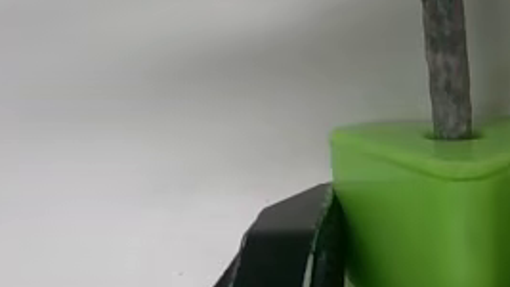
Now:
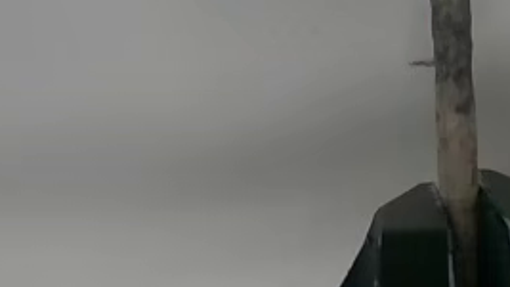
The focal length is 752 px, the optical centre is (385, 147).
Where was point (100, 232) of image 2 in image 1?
[74, 192]
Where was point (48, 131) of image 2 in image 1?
[1, 76]
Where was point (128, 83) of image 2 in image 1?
[88, 10]
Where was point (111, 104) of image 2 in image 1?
[71, 38]
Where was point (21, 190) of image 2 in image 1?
out of view
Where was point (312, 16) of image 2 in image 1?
out of view
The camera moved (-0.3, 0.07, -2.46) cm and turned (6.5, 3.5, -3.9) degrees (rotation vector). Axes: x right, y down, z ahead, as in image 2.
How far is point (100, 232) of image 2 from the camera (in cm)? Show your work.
Same point in image 1: (74, 192)
Lens distortion: small
With the camera's turn undone = (74, 192) rotated by (-6.5, -3.5, 3.9) degrees = (9, 257)
Disparity in x = 9 - 100 = -91 px
Pixels from centre = 9 - 385 = -376 px
Depth = (focal length * move right - pixels from centre * move ahead) / disparity = (752 * (-0.3) - (-376) * (-2.46)) / (-91) = (-225.6 - 924.96) / (-91) = -1150.56 / (-91) = 12.6 cm
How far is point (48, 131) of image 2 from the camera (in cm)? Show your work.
Same point in image 1: (1, 76)
Lens distortion: small
With the camera's turn undone = (1, 76) rotated by (-6.5, -3.5, 3.9) degrees = (-53, 132)
Disparity in x = -53 - 48 = -101 px
Pixels from centre = -53 - 385 = -438 px
Depth = (focal length * move right - pixels from centre * move ahead) / disparity = (752 * (-0.3) - (-438) * (-2.46)) / (-101) = (-225.6 - 1077.48) / (-101) = -1303.08 / (-101) = 12.9 cm
